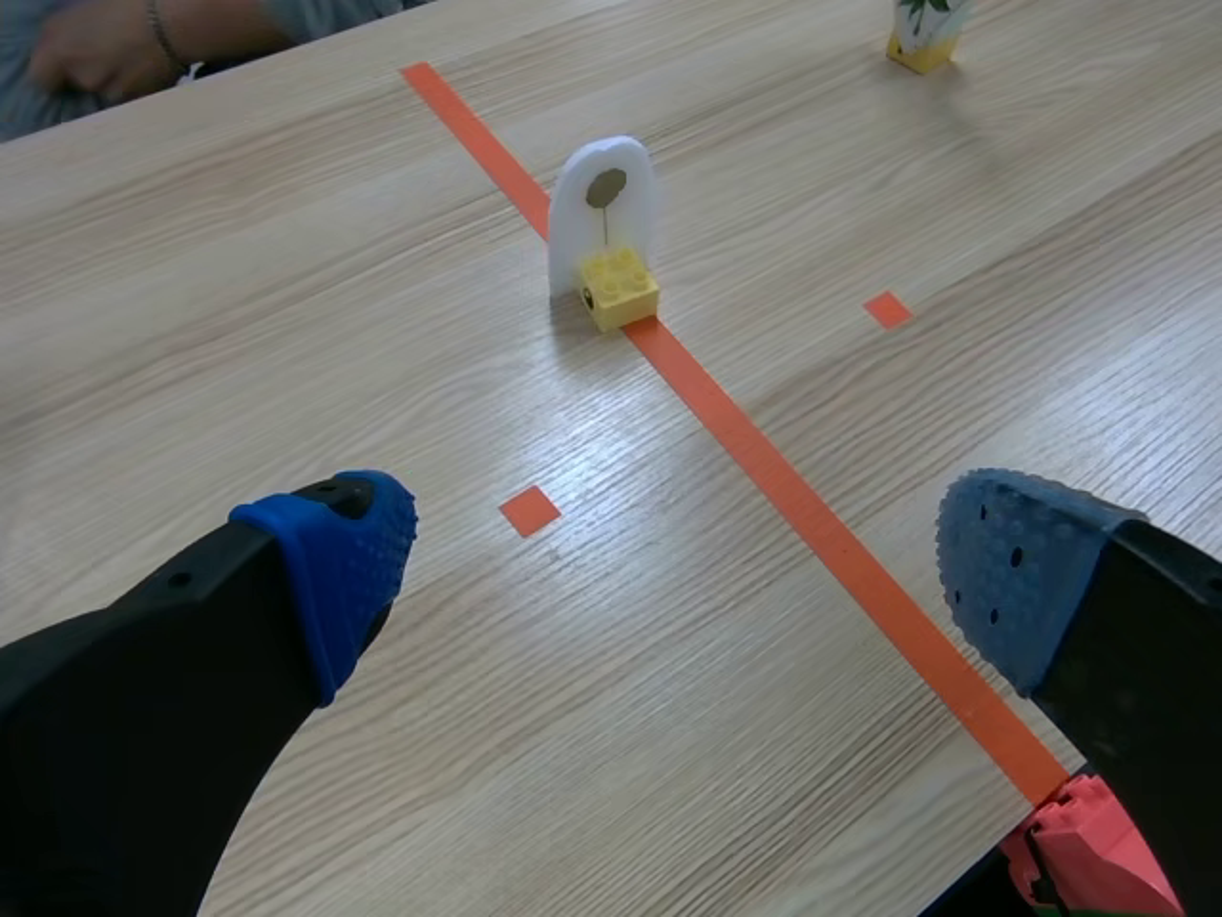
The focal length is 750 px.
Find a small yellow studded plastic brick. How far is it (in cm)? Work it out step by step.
Pixel: (621, 291)
Opposite edges: (606, 252), (630, 321)
Size in pixels = sqrt((630 - 606)**2 + (321 - 252)**2) = 73 px
Actual size ~ 3.6 cm
Depth = focal length * actual size / size in pixels = 750 * 3.6 / 73 = 37.0 cm
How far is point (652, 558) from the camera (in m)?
0.33
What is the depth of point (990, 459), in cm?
35.2
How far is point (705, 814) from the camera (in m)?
0.28
